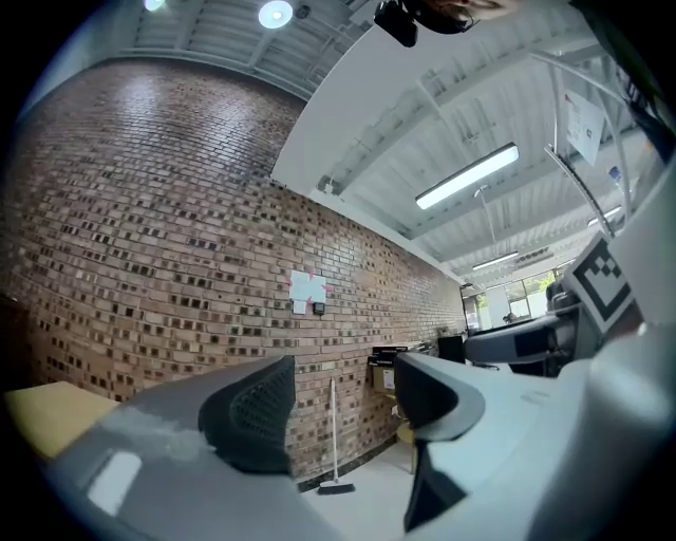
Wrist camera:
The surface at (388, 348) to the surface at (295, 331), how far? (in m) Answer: 0.779
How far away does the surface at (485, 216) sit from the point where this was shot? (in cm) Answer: 212.7
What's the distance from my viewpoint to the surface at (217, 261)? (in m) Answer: 0.828
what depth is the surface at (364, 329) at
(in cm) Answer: 139.0
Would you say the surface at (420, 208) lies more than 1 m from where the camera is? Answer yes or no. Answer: Yes.
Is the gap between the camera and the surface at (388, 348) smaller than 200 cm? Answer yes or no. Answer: Yes.
